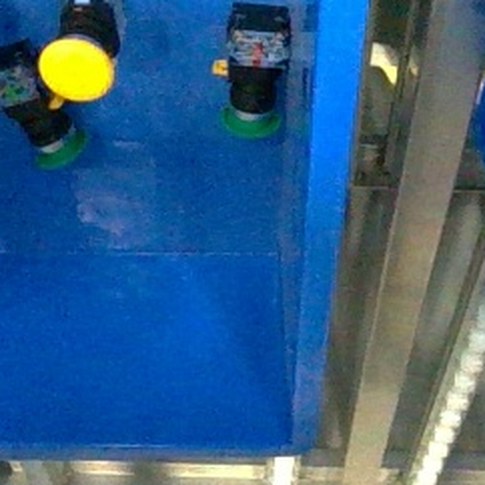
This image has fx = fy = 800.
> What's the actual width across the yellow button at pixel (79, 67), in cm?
~3.8 cm
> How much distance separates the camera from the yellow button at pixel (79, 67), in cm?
~41.5 cm
